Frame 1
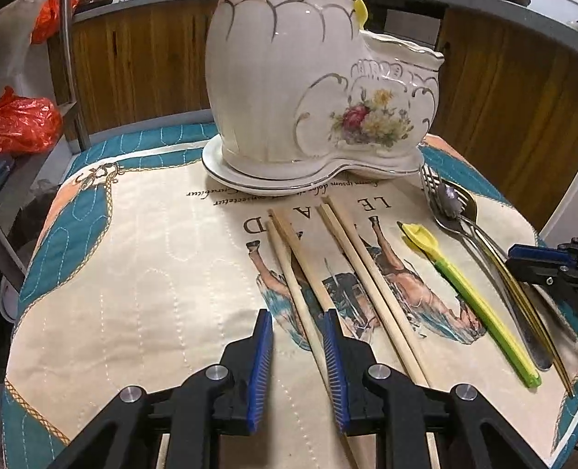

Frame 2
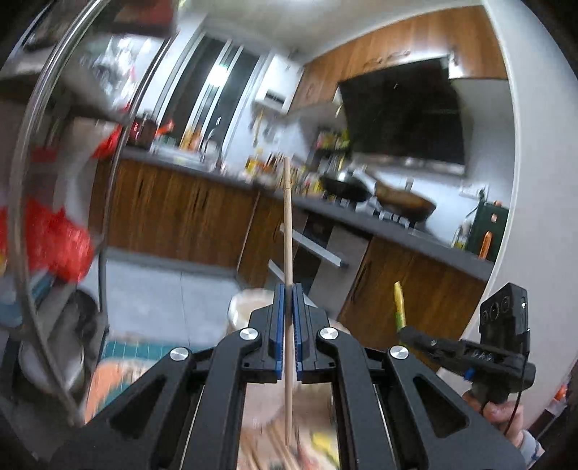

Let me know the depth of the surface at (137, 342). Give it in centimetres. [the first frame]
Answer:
11.0 centimetres.
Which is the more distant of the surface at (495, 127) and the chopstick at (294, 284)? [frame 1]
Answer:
It would be the surface at (495, 127).
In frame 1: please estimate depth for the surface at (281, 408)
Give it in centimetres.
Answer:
The surface at (281, 408) sits about 9.8 centimetres away.
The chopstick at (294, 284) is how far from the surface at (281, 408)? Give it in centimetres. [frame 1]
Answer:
approx 6.4 centimetres
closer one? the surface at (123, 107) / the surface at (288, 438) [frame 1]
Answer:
The surface at (288, 438).
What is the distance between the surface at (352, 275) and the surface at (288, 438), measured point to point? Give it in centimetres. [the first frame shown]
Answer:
Roughly 9.1 centimetres in a straight line.
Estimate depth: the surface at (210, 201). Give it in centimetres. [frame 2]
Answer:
It's roughly 146.1 centimetres from the lens.
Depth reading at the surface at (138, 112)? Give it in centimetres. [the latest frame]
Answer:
It's roughly 131.0 centimetres from the lens.
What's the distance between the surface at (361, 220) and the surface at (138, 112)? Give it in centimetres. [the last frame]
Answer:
I'd say 185.3 centimetres.
